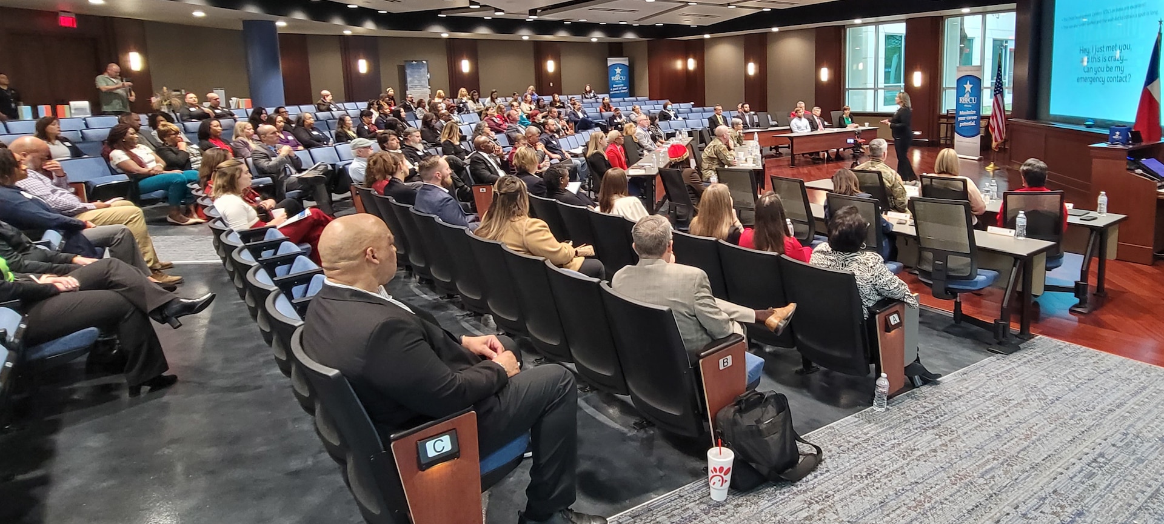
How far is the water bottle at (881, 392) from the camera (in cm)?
331.2
